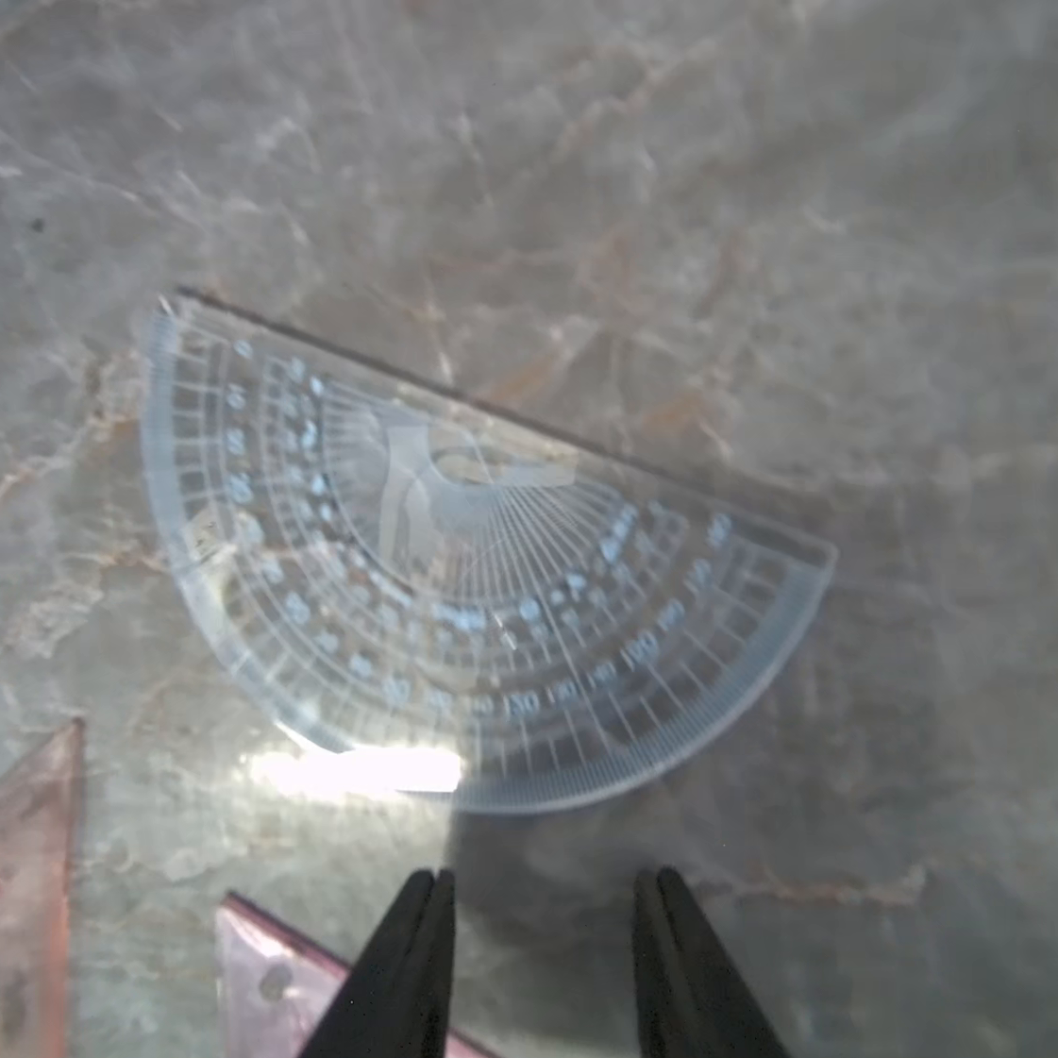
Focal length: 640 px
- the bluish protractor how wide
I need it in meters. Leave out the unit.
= 0.054
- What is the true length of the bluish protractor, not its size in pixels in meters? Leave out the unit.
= 0.100
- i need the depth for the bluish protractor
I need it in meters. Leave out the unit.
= 0.099
